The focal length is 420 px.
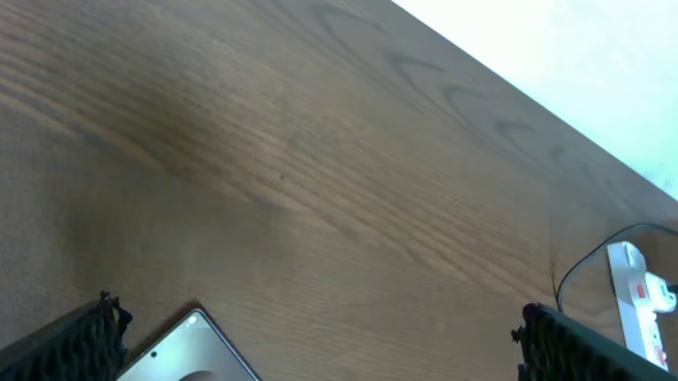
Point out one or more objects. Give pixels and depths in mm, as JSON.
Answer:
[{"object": "phone", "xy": [193, 363], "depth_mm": 279}]

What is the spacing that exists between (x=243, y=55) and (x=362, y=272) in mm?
231

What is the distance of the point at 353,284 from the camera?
0.374 metres

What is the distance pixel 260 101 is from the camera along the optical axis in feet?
1.250

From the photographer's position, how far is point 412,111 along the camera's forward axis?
504mm

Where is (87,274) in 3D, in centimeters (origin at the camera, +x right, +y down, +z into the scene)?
(-16.1, 5.4, 26.2)

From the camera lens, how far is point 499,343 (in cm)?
45.5

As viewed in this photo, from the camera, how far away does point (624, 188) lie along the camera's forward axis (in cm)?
79.2

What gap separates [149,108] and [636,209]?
85.7 centimetres

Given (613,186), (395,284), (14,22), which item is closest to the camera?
(14,22)

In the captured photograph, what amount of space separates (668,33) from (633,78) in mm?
88

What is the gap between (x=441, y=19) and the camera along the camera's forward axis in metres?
0.579

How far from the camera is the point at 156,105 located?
0.323 metres

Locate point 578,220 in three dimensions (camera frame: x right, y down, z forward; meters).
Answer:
(0.369, 0.046, 0.646)

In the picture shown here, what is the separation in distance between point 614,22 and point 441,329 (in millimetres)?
475

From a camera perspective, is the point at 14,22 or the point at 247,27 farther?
the point at 247,27

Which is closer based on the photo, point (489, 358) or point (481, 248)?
point (489, 358)

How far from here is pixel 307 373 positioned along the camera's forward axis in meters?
0.323
